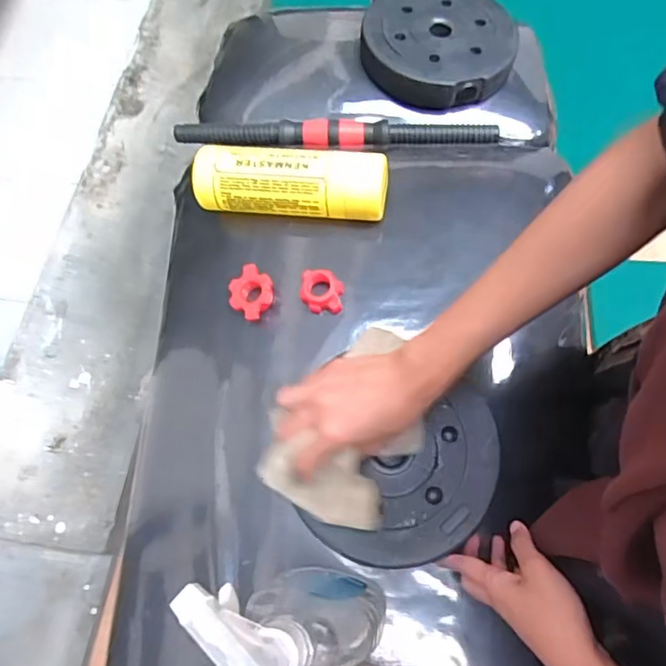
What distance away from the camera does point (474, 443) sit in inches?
19.36

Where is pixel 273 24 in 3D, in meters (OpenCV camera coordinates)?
(-0.074, -0.387, 0.707)

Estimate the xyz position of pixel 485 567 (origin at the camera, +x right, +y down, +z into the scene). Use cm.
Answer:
(11.2, 17.2, 43.1)

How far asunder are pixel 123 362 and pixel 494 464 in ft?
2.91

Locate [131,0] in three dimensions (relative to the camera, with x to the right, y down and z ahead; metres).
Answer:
(-0.592, -0.976, 1.662)

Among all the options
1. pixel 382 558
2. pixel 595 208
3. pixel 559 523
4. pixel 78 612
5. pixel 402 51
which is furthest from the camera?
pixel 78 612

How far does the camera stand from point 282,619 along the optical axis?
0.35 metres

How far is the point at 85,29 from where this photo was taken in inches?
65.89

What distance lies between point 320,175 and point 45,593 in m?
0.98

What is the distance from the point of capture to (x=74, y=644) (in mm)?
1069

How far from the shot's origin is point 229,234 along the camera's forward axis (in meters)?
0.60

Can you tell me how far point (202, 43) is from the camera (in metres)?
1.44

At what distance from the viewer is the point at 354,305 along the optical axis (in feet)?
1.82

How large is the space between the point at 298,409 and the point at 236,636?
174 millimetres

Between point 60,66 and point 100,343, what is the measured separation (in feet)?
3.27

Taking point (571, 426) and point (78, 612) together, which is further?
point (78, 612)

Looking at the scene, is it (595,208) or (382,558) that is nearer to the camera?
(595,208)

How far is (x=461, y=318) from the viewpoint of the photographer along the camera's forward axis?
38.9 centimetres

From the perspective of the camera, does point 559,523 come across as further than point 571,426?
No

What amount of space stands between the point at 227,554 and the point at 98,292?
85.3cm

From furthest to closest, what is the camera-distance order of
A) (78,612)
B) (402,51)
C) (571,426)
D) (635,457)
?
(78,612), (402,51), (571,426), (635,457)

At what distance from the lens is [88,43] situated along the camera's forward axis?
1.67 metres

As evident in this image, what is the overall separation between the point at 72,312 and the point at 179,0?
83.3cm
